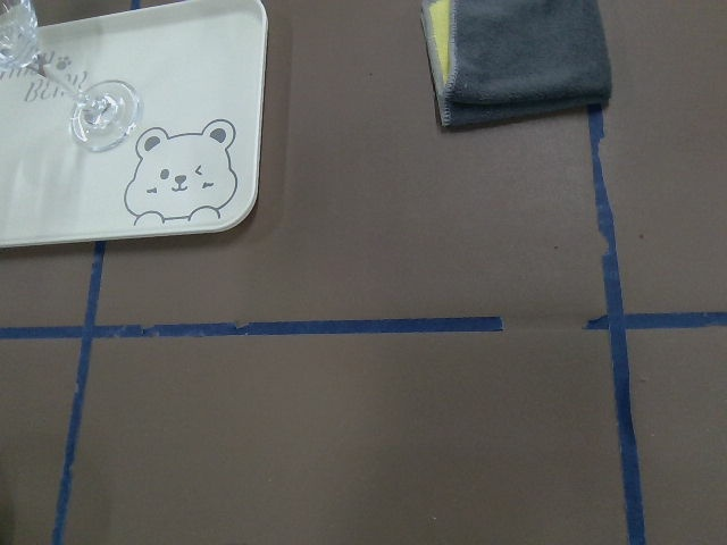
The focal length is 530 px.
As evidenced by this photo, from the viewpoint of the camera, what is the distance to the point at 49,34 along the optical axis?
51.3 centimetres

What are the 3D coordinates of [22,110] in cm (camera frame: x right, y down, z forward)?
(-32.9, -15.4, 50.2)

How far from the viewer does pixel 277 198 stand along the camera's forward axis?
1.378 feet

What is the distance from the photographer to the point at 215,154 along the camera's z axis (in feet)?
1.448

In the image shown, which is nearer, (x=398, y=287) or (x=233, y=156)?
(x=398, y=287)

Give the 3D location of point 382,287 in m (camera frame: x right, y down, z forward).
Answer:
(0.013, 0.012, 0.383)

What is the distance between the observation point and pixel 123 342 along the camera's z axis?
417 mm

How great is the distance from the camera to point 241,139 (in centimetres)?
44.0

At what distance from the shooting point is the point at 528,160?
38.4 centimetres

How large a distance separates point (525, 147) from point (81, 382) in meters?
0.388

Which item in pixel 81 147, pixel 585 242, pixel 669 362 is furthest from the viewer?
pixel 81 147

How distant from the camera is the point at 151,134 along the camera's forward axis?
18.18 inches

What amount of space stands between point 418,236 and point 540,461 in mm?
171

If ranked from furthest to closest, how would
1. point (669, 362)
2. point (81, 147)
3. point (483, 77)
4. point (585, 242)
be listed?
point (81, 147) → point (483, 77) → point (585, 242) → point (669, 362)

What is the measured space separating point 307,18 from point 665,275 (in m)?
0.353

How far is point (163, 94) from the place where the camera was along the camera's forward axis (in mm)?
470

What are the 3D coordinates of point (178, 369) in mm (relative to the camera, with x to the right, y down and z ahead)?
(-142, 75, 401)

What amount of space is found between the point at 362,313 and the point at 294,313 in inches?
2.05

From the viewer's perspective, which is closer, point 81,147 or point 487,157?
point 487,157

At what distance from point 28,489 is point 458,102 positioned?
441 mm

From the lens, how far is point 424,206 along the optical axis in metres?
0.392

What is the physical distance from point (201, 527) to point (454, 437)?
0.188 meters

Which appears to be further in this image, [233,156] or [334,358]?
[233,156]
